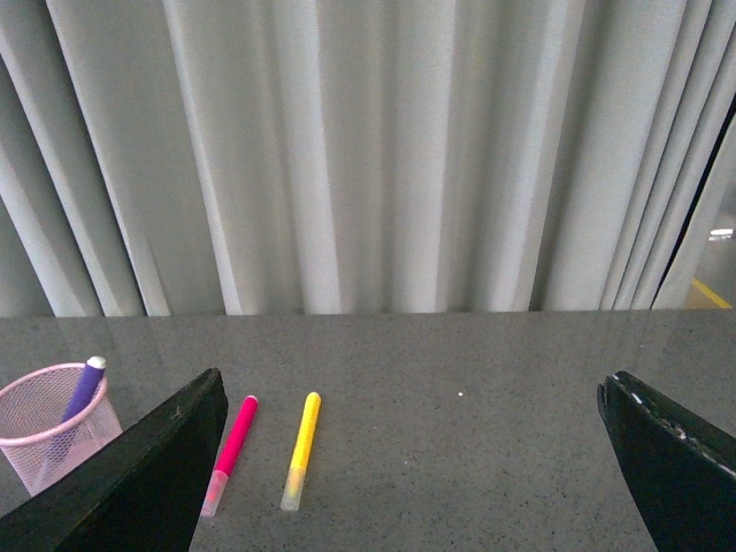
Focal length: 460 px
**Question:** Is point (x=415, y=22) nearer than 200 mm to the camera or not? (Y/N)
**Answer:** N

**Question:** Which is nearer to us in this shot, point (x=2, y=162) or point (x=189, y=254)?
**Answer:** Point (x=2, y=162).

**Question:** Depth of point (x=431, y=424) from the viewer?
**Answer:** Around 471 mm.

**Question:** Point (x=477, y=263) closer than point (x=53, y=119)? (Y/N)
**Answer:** N

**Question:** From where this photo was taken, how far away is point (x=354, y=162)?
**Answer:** I'd say 583 mm.

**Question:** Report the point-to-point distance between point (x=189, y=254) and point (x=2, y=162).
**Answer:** Best guess: 237 mm.

